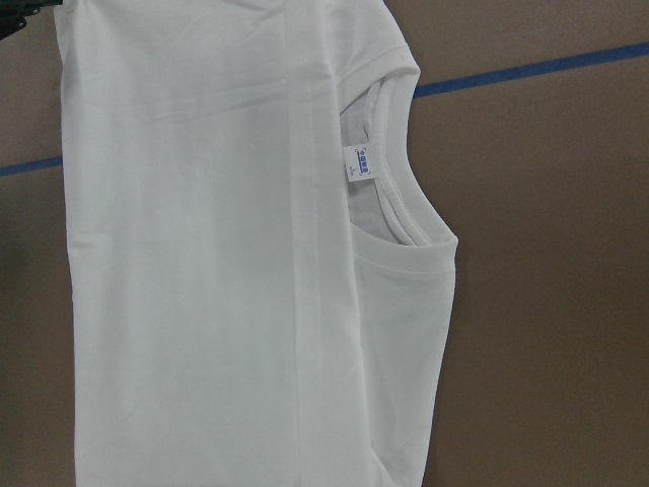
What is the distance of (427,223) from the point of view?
37.2cm

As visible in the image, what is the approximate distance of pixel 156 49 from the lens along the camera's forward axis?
1.547 feet

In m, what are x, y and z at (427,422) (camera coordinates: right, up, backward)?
(0.076, -0.136, -0.352)

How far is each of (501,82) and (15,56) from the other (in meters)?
0.529

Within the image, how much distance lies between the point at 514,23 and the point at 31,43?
513 mm

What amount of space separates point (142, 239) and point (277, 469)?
0.781 feet

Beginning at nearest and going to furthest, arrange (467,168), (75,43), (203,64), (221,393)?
(467,168) → (221,393) → (203,64) → (75,43)

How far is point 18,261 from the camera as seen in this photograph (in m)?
0.488

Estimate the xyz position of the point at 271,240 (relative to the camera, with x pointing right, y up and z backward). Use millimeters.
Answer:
(-47, 1, -407)

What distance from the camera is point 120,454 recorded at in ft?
1.383

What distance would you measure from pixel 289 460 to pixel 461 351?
163 millimetres

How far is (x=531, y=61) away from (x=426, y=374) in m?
0.258

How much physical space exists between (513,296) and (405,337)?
0.086m

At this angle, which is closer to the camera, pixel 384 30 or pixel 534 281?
pixel 534 281

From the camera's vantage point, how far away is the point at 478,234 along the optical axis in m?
0.361

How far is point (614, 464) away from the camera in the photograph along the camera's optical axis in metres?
0.316

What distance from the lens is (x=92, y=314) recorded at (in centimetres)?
45.0

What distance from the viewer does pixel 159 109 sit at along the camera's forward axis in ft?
1.509

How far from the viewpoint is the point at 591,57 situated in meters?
0.356

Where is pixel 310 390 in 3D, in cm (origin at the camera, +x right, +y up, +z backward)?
(-1.2, -12.0, -38.0)

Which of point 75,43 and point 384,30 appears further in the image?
point 75,43

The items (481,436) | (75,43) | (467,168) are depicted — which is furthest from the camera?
(75,43)
